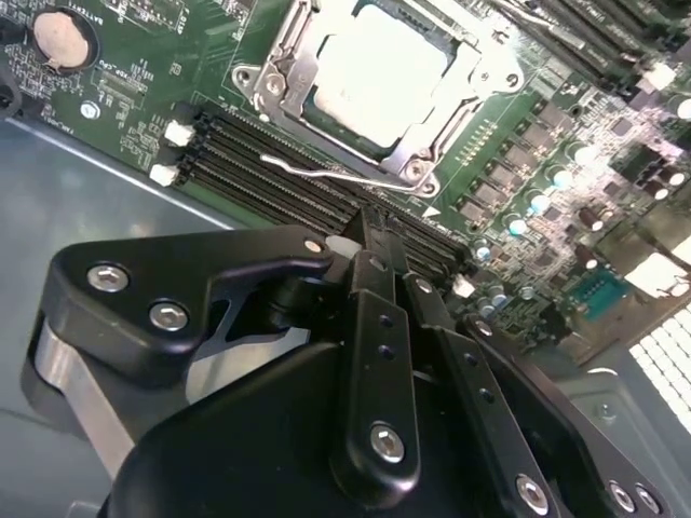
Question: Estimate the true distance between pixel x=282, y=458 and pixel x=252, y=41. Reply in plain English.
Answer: They're about 159 millimetres apart.

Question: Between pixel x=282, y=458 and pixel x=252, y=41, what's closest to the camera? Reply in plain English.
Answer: Pixel x=282, y=458 is the nearer one.

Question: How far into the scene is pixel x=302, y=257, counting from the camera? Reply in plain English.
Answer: Somewhere near 103 millimetres.

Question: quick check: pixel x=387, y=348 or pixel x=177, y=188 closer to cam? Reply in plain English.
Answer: Closer: pixel x=387, y=348

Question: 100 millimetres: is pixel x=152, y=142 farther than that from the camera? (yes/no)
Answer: Yes

